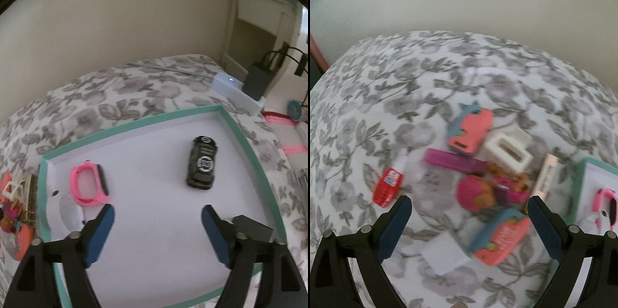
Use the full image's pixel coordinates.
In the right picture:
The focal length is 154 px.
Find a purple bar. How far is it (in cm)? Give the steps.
Location: (454, 162)
Endpoints: (424, 156), (487, 168)
Size in the image = √((487 - 424)² + (168 - 156)²) = 64 px
Physical size ≈ 8.3 cm
Distance = focal length × physical size / size in the image = 154 × 8.3 / 64 = 20.0 cm
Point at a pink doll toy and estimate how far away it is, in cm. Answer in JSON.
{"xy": [482, 192], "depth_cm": 14.9}
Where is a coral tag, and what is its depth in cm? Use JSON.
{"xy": [502, 238], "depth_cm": 14.4}
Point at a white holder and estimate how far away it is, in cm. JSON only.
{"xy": [508, 150], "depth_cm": 17.9}
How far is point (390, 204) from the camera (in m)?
0.180
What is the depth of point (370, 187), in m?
0.190
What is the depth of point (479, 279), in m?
0.143
